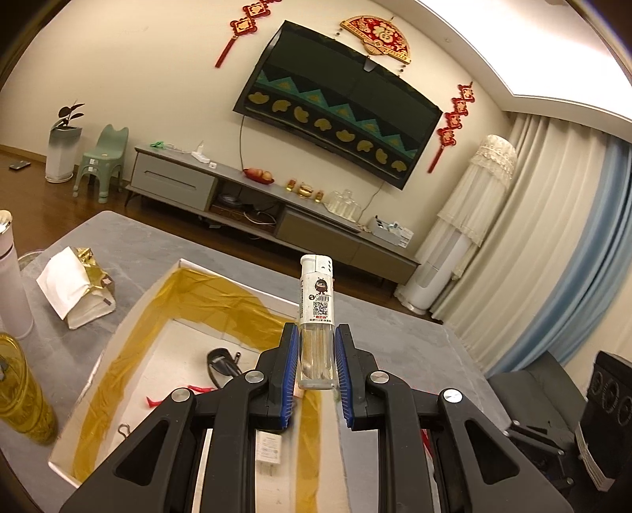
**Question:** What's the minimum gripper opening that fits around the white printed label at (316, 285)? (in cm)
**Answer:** Best guess: 1.7 cm.

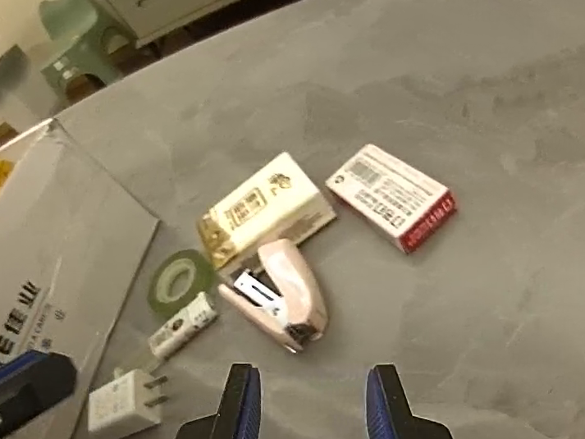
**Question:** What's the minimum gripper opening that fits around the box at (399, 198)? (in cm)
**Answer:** Best guess: 3.8 cm.

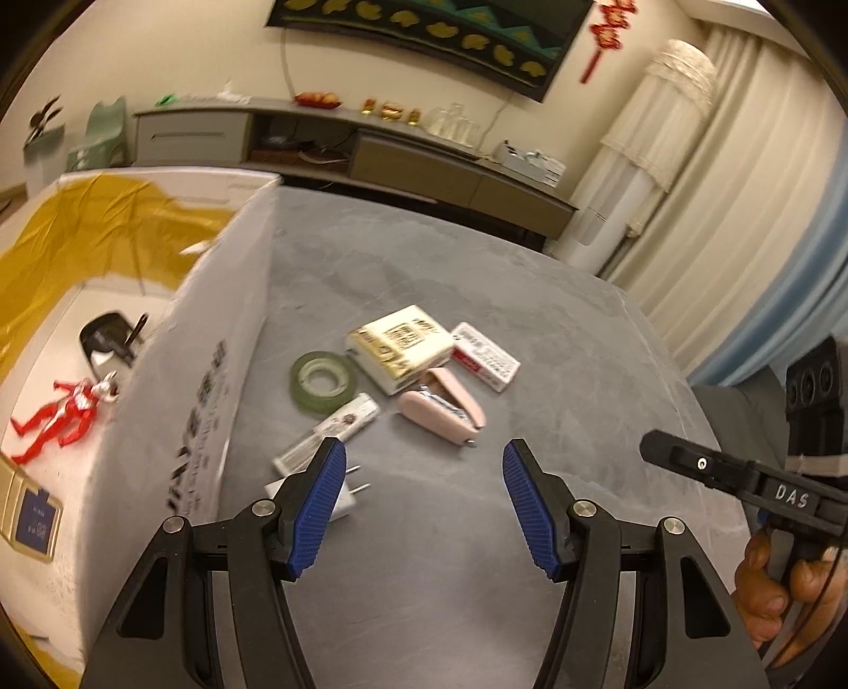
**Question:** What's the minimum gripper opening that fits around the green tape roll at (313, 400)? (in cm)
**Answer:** Best guess: 4.8 cm.

